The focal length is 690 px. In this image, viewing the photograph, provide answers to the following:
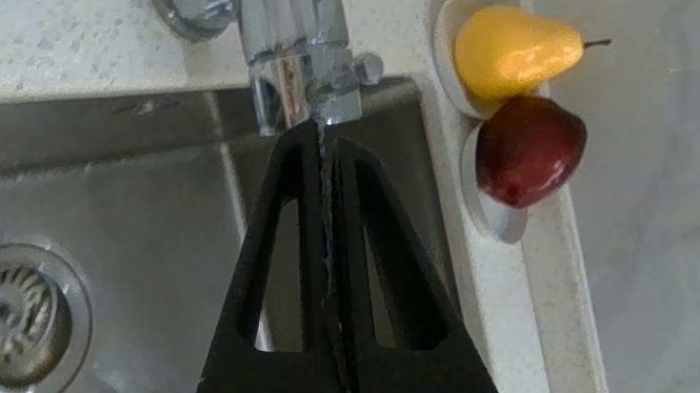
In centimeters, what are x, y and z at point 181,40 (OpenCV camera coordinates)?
(-8.3, -7.7, 32.6)

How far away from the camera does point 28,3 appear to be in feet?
0.83

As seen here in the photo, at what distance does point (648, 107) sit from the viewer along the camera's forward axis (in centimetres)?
59.0

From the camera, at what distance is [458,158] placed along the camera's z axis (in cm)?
57.3

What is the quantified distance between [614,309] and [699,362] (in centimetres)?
7.2

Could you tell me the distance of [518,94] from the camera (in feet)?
1.91

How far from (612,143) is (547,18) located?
0.12 meters

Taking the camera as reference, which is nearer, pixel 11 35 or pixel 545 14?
pixel 11 35

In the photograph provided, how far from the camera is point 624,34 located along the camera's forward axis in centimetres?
59.0

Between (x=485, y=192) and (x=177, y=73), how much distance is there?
32.4cm

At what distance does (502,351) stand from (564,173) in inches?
5.96

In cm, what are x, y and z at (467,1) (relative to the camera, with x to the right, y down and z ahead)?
(10.0, -17.0, 60.7)

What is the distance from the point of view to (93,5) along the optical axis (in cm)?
28.2

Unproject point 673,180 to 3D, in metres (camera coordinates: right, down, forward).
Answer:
(0.257, -0.014, 0.589)

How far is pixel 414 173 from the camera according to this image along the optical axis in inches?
22.32

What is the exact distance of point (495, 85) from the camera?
0.57 metres

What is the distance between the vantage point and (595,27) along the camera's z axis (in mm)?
600

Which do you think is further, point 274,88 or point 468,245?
point 468,245

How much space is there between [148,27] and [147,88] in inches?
1.13

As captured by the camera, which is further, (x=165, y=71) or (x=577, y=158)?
(x=577, y=158)

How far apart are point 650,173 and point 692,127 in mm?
47
